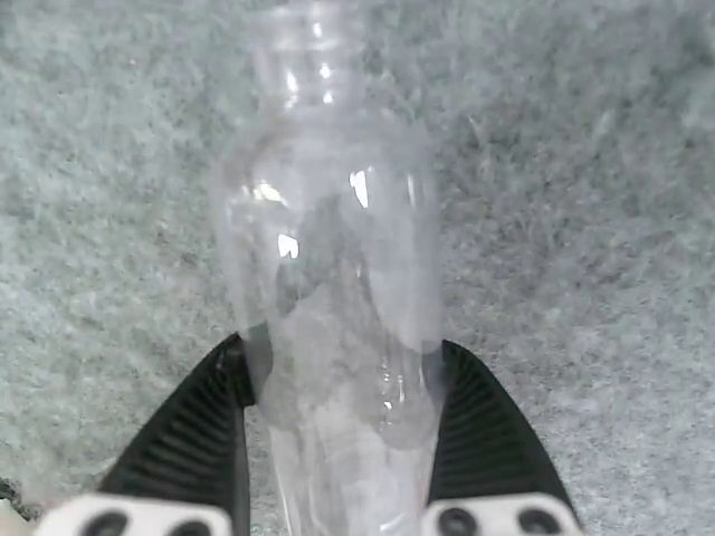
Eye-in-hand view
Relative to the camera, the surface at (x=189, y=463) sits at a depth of 0.088 m.
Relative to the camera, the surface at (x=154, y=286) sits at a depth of 0.158 m.
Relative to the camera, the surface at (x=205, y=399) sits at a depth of 0.104 m.
